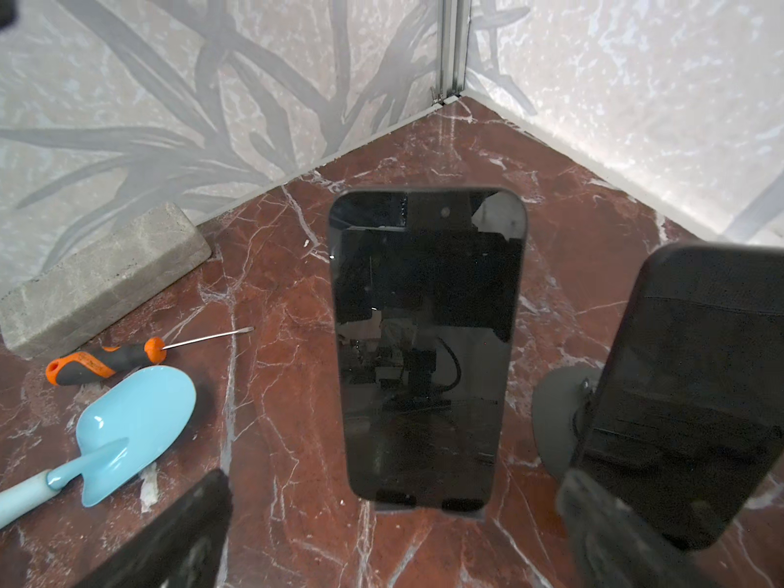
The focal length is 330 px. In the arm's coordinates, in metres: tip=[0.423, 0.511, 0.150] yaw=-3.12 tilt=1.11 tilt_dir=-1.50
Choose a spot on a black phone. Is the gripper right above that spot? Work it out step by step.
Black phone: at (425, 250)
Spot straight below the gripper: (410, 526)
Gap right in the picture ~ 0.015 m
Gap up in the picture ~ 0.068 m
Picture right, in the arm's axes = (cos(yaw), sin(yaw)) = (cos(-3.12), sin(-3.12)) = (-1.000, -0.022)
Picture up, in the arm's axes = (-sin(yaw), cos(yaw)) = (0.022, -1.000)
Move = gap right * picture right + gap up * picture up = 0.015 * (-1.000, -0.022) + 0.068 * (0.022, -1.000) = (-0.014, -0.068) m
New position = tip + move = (0.423, 0.511) + (-0.014, -0.068) = (0.409, 0.443) m
Length of the move = sqrt((-0.014)**2 + (-0.068)**2) = 0.069 m
Lined up (within 0.02 m)? 0.069 >= 0.02, so no
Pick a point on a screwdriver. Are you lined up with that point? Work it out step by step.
Screwdriver: at (85, 366)
Spot straight below the gripper: (410, 526)
Gap right in the picture ~ -0.243 m
Gap up in the picture ~ 0.099 m
Picture right, in the arm's axes = (cos(yaw), sin(yaw)) = (cos(-3.12), sin(-3.12)) = (-1.000, -0.022)
Picture up, in the arm's axes = (-sin(yaw), cos(yaw)) = (0.022, -1.000)
Move = gap right * picture right + gap up * picture up = -0.243 * (-1.000, -0.022) + 0.099 * (0.022, -1.000) = (0.245, -0.094) m
New position = tip + move = (0.423, 0.511) + (0.245, -0.094) = (0.668, 0.417) m
Length of the move = sqrt(0.245**2 + (-0.094)**2) = 0.262 m
Lined up (within 0.02 m)? 0.262 >= 0.02, so no
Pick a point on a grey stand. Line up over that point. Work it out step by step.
Grey stand: at (562, 393)
Spot straight below the gripper: (410, 526)
Gap right in the picture ~ 0.111 m
Gap up in the picture ~ 0.072 m
Picture right, in the arm's axes = (cos(yaw), sin(yaw)) = (cos(-3.12), sin(-3.12)) = (-1.000, -0.022)
Picture up, in the arm's axes = (-sin(yaw), cos(yaw)) = (0.022, -1.000)
Move = gap right * picture right + gap up * picture up = 0.111 * (-1.000, -0.022) + 0.072 * (0.022, -1.000) = (-0.109, -0.074) m
New position = tip + move = (0.423, 0.511) + (-0.109, -0.074) = (0.314, 0.437) m
Length of the move = sqrt((-0.109)**2 + (-0.074)**2) = 0.132 m
Lined up to begin with (within 0.02 m)? 0.132 >= 0.02, so no
